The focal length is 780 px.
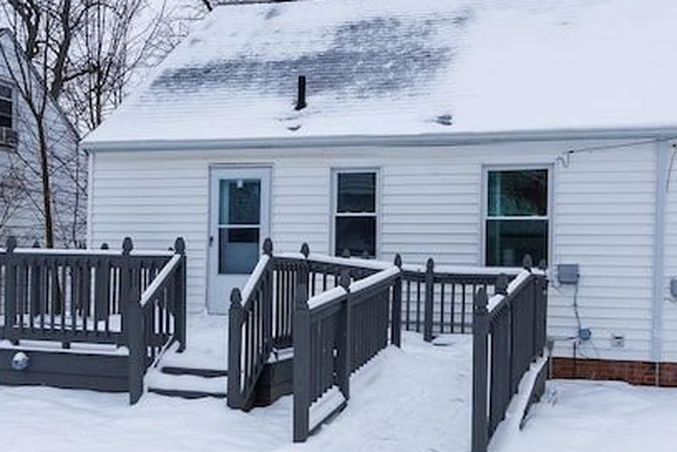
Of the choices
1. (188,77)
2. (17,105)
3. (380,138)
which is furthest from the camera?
(17,105)

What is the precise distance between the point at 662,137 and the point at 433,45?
4021mm

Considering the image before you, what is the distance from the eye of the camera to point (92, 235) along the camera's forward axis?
11.7 metres

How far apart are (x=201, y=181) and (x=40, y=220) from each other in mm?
7591

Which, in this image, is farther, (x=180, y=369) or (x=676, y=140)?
(x=676, y=140)

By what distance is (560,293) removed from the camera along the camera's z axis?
979cm

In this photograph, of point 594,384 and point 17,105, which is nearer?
point 594,384

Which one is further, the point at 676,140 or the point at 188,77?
the point at 188,77

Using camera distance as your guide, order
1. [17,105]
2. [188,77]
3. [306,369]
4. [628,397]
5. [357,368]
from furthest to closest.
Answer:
1. [17,105]
2. [188,77]
3. [628,397]
4. [357,368]
5. [306,369]

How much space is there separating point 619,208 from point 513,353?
383 cm

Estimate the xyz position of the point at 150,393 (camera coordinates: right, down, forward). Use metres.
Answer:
(-1.73, 1.54, 7.14)

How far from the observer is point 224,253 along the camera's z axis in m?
11.3

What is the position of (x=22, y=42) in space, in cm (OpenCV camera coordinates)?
(-653, -378, 1648)

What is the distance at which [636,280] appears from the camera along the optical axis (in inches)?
371

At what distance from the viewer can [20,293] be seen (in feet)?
26.0

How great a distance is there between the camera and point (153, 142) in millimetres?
11046

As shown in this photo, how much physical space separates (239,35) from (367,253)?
5243 millimetres

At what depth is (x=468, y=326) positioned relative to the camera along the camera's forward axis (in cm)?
976

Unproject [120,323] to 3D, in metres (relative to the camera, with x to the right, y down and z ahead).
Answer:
(-2.23, 0.99, 7.96)

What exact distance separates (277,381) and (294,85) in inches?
231

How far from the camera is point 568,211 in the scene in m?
9.78

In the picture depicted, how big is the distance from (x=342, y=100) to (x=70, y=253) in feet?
16.0

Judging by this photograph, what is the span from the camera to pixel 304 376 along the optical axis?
5.67 metres
